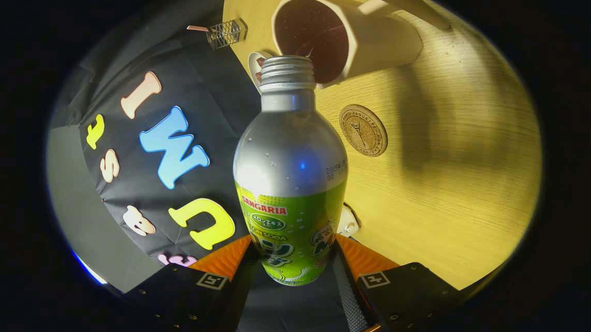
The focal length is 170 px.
Is the silver metal bottle at x=290, y=157 at a shallower depth than the spot at pixel x=284, y=245? Reply YES or NO.
YES

Depth estimate for the round cork coaster at x=363, y=129, please. (Unit: centimetres) Digits only.
23.6

Is the spot at pixel x=244, y=72 in front of the spot at pixel x=283, y=101, as seen from the camera? Reply YES or NO.
NO

the spot at pixel x=263, y=181 or the spot at pixel x=312, y=256 nearer to camera
spot at pixel x=263, y=181

Distance of the spot at pixel x=430, y=191 from the lens? (Unit: centimetres) Digits only.
18.1

What's the 3D distance the spot at pixel x=312, y=256 to the silver metal bottle at x=290, y=157? (Unit: centimetres) Digits only.
8.3

